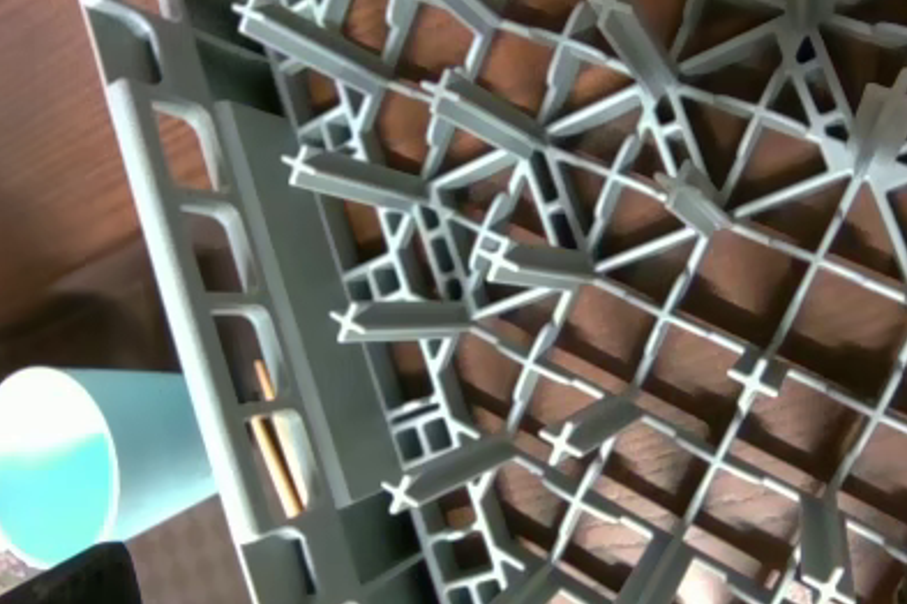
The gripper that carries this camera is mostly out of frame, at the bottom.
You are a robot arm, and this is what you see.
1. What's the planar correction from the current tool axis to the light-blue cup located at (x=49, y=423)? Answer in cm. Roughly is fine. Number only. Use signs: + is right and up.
[-19, -9]
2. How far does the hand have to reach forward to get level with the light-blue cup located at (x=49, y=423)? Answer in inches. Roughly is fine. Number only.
7
